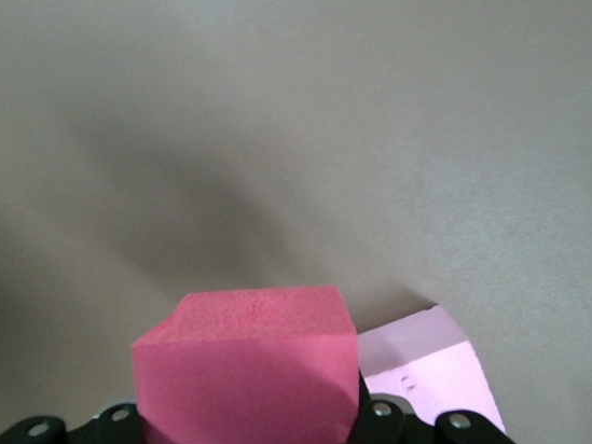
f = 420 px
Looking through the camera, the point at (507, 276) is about 26.5 centimetres away.
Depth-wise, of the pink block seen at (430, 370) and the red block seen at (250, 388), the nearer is the red block.
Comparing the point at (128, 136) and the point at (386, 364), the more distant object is the point at (128, 136).
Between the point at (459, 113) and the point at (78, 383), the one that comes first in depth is the point at (459, 113).
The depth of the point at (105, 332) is 29.2 centimetres.
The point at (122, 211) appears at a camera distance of 28.0 centimetres.
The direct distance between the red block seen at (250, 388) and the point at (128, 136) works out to 20.8 centimetres.
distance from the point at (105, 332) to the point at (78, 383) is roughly 4.5 centimetres
